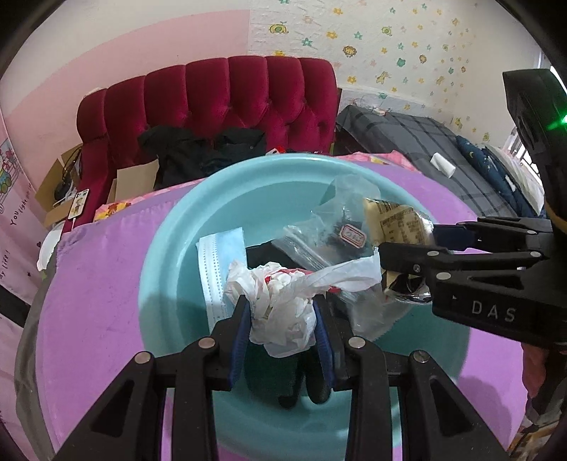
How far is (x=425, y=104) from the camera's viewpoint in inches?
47.69

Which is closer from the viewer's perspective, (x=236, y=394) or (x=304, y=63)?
(x=236, y=394)

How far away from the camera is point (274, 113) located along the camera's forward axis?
2.832 feet

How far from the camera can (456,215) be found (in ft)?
1.048

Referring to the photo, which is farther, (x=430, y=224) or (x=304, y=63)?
(x=304, y=63)

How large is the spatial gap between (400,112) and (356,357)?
1.735 m

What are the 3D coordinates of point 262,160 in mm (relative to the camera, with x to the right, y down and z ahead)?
(-17, -86, 208)

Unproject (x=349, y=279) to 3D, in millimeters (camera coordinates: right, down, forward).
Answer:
(36, 17, 106)

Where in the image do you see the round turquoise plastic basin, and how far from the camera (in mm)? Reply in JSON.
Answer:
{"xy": [167, 227], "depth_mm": 153}

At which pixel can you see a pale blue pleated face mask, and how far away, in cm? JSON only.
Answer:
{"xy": [218, 270], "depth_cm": 15.9}

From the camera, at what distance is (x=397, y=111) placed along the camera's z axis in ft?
3.873

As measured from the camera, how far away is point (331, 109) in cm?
92.5

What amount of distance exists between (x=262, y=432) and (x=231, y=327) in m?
0.073

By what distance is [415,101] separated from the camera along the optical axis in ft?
3.793

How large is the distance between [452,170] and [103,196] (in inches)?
60.25

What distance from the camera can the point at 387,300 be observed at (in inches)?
6.53

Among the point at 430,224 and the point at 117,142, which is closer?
the point at 430,224

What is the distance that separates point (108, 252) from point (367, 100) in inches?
57.86

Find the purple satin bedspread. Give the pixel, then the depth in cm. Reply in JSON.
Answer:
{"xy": [106, 284], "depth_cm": 20.4}

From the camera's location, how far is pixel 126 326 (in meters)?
0.183
